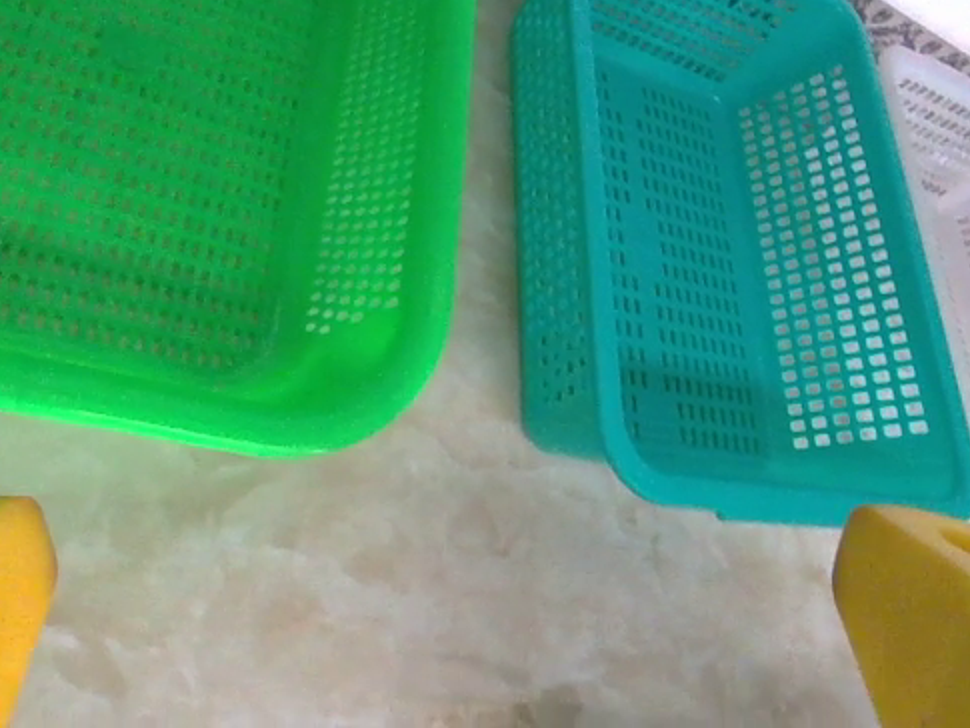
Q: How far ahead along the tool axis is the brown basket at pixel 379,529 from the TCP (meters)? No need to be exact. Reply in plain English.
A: I can't spot any brown basket.
